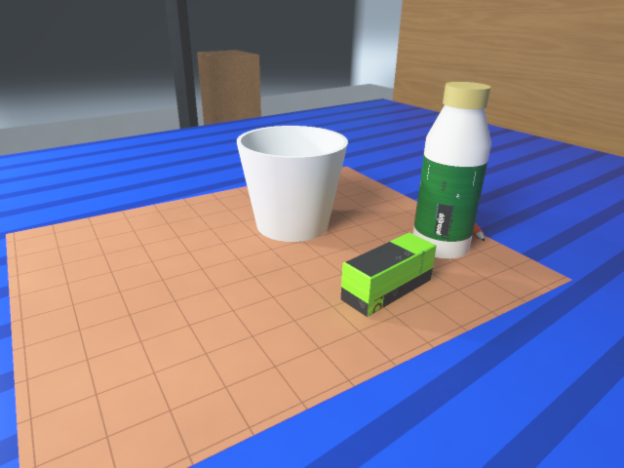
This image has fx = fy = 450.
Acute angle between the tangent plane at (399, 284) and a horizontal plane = 90 degrees
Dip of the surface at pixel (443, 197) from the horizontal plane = 90 degrees
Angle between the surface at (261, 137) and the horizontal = 79 degrees
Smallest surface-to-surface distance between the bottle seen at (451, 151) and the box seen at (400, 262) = 2.9cm
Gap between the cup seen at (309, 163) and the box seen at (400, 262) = 7.0cm
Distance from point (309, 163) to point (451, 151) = 10.0cm
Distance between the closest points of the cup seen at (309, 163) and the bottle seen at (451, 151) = 5.9cm
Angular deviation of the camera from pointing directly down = 62 degrees
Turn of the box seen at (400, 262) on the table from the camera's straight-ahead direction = 49 degrees
